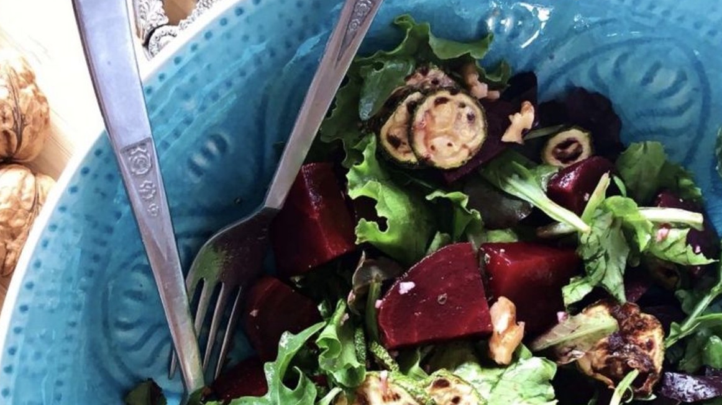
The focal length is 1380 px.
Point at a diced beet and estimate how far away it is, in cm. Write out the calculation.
Location: (436, 301)
Edge pixels: (381, 335), (479, 273)
Size in the image = sqrt((479 - 381)**2 + (335 - 273)**2) = 116 px
Real size ~ 3.8 cm
Distance from the camera = focal length * real size / size in the image = 1380 * 3.8 / 116 = 45.2 cm
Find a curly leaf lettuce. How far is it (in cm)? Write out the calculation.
Location: (389, 208)
Edge pixels: (355, 147), (417, 259)
Size in the image = sqrt((417 - 355)**2 + (259 - 147)**2) = 128 px
Real size ~ 4.2 cm
Distance from the camera = focal length * real size / size in the image = 1380 * 4.2 / 128 = 45.3 cm
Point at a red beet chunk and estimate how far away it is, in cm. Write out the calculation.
Location: (312, 222)
Edge pixels: (296, 275), (329, 163)
Size in the image = sqrt((329 - 296)**2 + (275 - 163)**2) = 117 px
Real size ~ 3.9 cm
Distance from the camera = focal length * real size / size in the image = 1380 * 3.9 / 117 = 46.0 cm
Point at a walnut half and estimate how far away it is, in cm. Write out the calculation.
Location: (504, 332)
Edge pixels: (503, 364), (504, 296)
Size in the image = sqrt((504 - 503)**2 + (364 - 296)**2) = 68 px
Real size ~ 2.2 cm
Distance from the camera = focal length * real size / size in the image = 1380 * 2.2 / 68 = 44.6 cm
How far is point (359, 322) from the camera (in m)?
0.464
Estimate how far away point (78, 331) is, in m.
0.440
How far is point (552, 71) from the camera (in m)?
0.473
